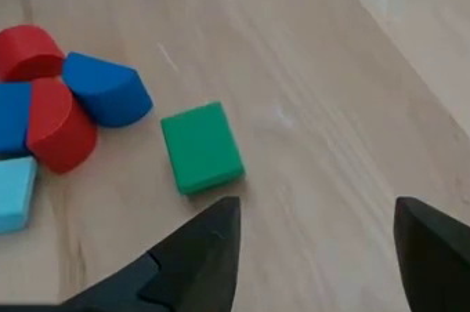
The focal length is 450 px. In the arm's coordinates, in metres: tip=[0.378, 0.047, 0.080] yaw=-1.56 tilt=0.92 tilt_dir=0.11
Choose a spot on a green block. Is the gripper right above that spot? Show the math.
Green block: pixel (199, 145)
Where the gripper would land: (327, 294)
Offset right in the image: about -0.052 m
Offset up in the image: about 0.061 m
Image right, in the arm's axes = (cos(yaw), sin(yaw)) = (cos(-1.56), sin(-1.56)) = (0.011, -1.000)
Image up, in the arm's axes = (-sin(yaw), cos(yaw)) = (1.000, 0.011)
Move = offset right * image right + offset up * image up = -0.052 * (0.011, -1.000) + 0.061 * (1.000, 0.011) = (0.060, 0.053) m
Target = tip + move = (0.378, 0.047) + (0.060, 0.053) = (0.438, 0.100) m
Distance to move = sqrt(0.060^2 + 0.053^2) = 0.080 m
Lined up (within 0.02 m)? 0.080 >= 0.02, so no
